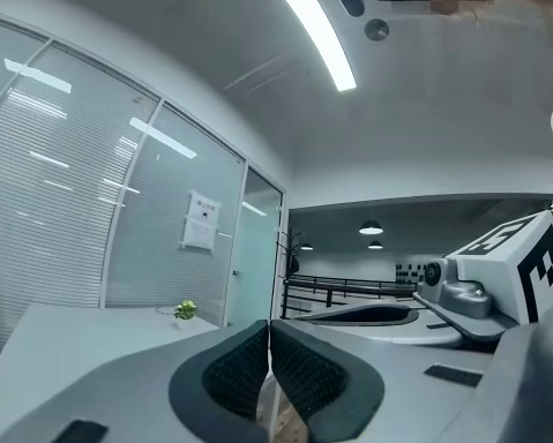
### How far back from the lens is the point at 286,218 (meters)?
About 2.67 meters

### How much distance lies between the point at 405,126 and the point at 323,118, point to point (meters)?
About 1.22 meters

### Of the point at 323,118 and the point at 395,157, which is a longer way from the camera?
The point at 323,118

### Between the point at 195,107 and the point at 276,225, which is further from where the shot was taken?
The point at 276,225

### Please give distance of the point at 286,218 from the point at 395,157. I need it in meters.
About 1.73 meters

